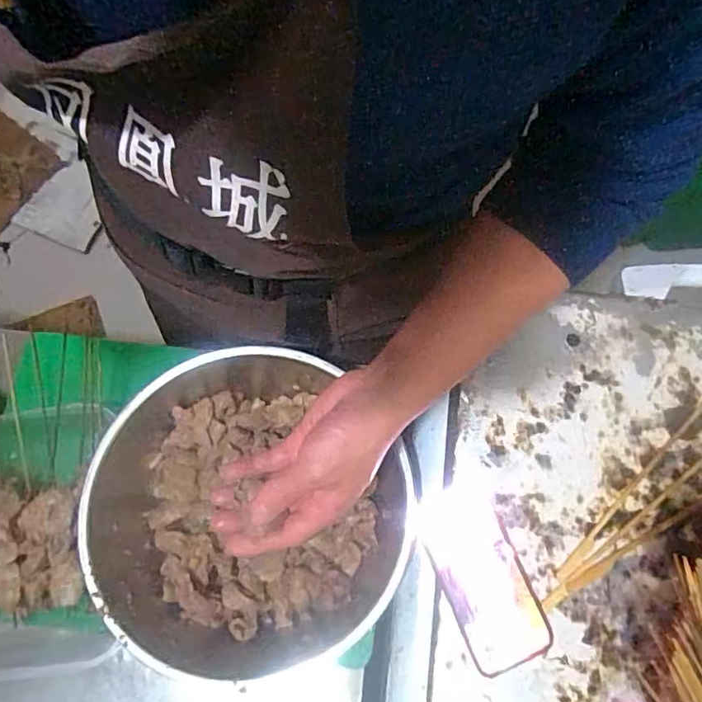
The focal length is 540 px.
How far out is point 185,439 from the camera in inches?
23.03

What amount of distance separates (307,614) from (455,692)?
16.1 cm

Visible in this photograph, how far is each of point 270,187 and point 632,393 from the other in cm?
47.8

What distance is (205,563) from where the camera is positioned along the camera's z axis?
0.55 metres

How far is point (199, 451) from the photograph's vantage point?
22.90 inches

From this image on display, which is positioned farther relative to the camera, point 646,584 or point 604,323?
point 604,323

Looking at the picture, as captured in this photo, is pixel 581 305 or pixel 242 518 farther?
pixel 581 305

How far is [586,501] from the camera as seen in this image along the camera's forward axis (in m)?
0.54

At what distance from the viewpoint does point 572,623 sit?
0.50m

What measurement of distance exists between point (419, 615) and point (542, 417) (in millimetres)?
239

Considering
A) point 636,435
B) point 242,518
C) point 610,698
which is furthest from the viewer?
point 636,435

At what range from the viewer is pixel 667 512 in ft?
1.74

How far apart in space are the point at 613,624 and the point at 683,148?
43.5cm

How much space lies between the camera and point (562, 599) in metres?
0.51

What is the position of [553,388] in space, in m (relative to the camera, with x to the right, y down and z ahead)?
(0.222, 0.042, 0.575)

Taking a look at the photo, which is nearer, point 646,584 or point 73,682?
point 646,584

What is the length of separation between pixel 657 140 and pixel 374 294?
8.57 inches

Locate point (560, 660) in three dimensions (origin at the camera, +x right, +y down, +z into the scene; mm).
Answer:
(201, 298, 496)

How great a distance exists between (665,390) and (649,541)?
0.537ft

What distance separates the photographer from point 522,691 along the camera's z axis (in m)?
0.49

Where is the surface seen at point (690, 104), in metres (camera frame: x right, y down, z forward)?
(0.200, -0.145, 0.310)

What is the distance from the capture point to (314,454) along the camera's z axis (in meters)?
0.37

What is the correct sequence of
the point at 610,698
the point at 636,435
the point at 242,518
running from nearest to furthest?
the point at 242,518
the point at 610,698
the point at 636,435
